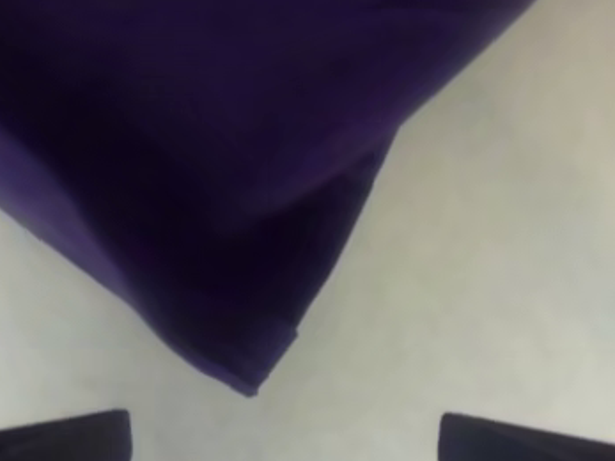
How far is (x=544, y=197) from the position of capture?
22.4 cm

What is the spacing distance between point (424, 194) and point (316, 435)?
0.090 meters

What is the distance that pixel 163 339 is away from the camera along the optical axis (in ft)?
0.605

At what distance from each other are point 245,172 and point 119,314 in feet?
0.192

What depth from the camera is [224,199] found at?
7.15 inches

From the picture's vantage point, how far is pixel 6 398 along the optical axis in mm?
170

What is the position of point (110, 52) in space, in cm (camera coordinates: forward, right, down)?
(17.8, -6.0, -5.6)

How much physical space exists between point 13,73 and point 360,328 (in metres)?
0.141

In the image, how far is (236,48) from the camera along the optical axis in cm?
17.7

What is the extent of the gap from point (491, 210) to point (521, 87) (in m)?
0.052

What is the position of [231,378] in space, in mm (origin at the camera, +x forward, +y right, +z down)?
(189, -24, 47)

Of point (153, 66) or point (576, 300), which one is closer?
point (153, 66)

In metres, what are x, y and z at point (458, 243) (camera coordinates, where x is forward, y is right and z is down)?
(0.213, 0.053, 0.004)

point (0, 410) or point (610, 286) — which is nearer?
point (0, 410)

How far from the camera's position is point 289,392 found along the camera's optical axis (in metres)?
0.194

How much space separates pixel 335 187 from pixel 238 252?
0.039m

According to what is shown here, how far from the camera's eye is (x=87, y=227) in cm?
17.8

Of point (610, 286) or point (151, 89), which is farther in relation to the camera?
point (610, 286)

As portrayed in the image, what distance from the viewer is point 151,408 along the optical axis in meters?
0.182

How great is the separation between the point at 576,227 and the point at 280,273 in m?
0.121

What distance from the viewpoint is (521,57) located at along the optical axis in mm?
226
